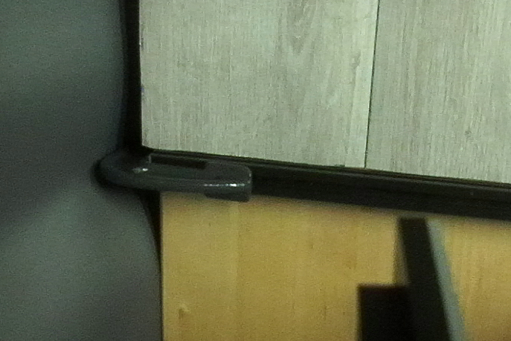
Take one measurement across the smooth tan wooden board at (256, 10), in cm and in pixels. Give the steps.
True span ≈ 15.4 cm
Edges: (140, 10), (375, 10)
Span in pixels = 375 - 140 = 235 px
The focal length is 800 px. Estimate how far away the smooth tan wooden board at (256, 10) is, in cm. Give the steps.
Depth = focal length * true span / span in pixels = 800 * 15.4 / 235 = 52.4 cm
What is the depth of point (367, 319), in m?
0.128
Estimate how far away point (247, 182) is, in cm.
53.0
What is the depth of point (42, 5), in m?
0.444
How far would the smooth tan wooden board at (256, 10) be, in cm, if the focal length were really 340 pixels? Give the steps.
Depth = focal length * true span / span in pixels = 340 * 15.4 / 235 = 22.3 cm
